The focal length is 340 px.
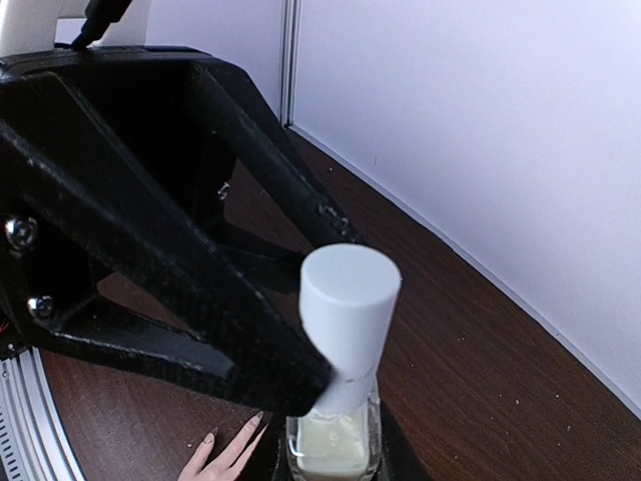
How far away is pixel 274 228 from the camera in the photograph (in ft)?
1.985

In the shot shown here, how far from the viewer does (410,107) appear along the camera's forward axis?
594mm

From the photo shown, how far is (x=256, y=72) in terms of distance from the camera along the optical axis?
2.432ft

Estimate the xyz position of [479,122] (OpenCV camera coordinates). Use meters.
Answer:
(0.256, -0.191, 0.503)

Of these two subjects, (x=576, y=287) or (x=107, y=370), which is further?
(x=576, y=287)

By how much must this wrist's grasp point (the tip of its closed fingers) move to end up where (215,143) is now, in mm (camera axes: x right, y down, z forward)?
(-34, -83, 4)

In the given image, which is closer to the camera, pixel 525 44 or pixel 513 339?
pixel 525 44

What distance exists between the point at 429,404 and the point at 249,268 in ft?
1.362

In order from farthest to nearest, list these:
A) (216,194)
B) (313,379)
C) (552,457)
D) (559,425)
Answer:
1. (559,425)
2. (552,457)
3. (216,194)
4. (313,379)

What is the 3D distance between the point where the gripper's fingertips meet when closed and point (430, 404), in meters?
0.393

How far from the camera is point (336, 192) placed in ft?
2.269

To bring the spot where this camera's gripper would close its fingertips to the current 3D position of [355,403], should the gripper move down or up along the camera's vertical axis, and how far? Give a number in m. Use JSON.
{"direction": "up", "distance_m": 0.021}

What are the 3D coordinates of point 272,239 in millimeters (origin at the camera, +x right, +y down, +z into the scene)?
(-90, 3, 585)

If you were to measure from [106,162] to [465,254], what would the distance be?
0.663 metres

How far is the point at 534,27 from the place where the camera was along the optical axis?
35.4 cm

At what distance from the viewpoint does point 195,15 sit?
0.541 meters

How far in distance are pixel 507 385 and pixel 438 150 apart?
42.3 cm

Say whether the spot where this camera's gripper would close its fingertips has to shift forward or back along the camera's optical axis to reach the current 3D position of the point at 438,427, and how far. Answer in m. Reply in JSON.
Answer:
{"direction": "forward", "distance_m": 0.300}

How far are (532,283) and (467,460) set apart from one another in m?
0.340

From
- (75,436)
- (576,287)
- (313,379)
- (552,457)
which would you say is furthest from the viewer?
(576,287)

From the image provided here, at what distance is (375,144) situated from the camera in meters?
0.704

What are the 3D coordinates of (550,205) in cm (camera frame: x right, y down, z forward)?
(36.3, -5.2, 46.4)

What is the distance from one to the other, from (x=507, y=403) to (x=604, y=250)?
0.282 metres

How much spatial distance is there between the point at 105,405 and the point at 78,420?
4.9 centimetres

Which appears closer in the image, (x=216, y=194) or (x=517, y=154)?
(x=216, y=194)

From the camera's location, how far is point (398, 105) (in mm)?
611

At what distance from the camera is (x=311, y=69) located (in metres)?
0.736
